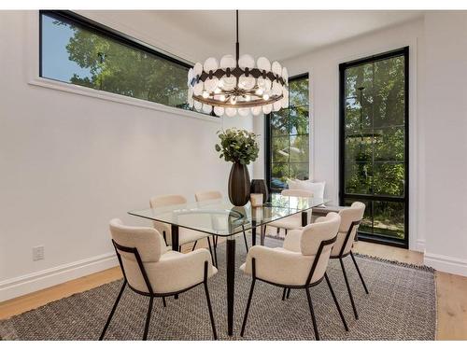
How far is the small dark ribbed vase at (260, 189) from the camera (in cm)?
270.1
